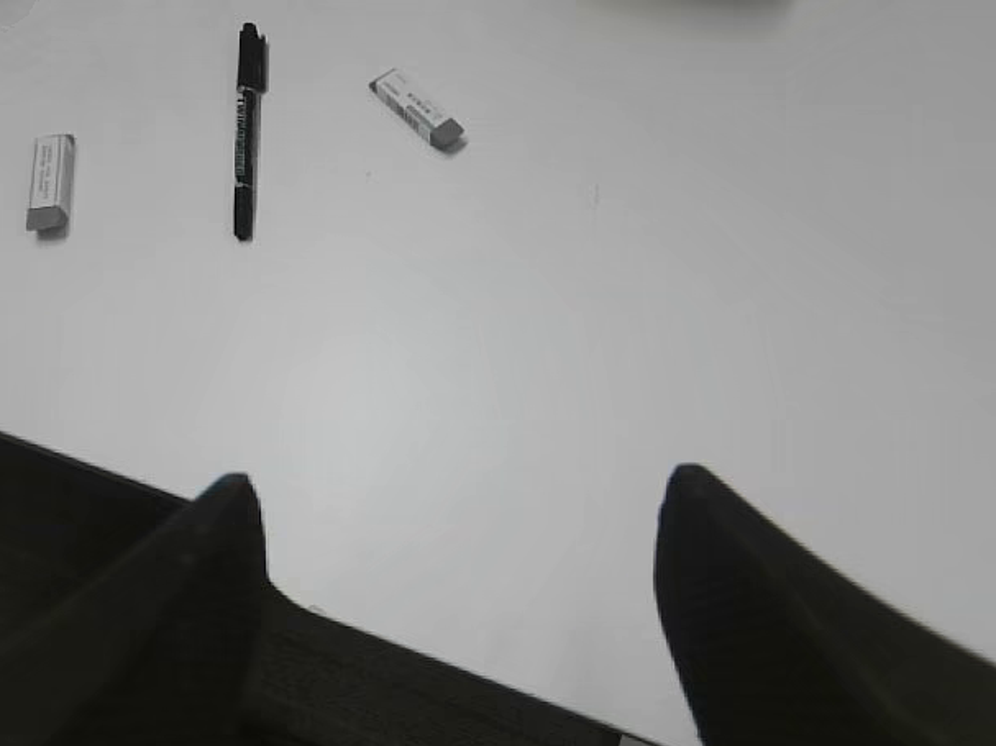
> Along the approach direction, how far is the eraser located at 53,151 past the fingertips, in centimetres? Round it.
Close to 32 centimetres.
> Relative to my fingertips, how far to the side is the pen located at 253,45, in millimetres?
108 millimetres left.
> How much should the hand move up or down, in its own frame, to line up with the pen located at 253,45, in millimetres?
Move 48 millimetres up.
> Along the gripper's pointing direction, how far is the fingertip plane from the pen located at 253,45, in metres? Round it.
Looks like 0.38 metres.
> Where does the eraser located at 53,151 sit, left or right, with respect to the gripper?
left
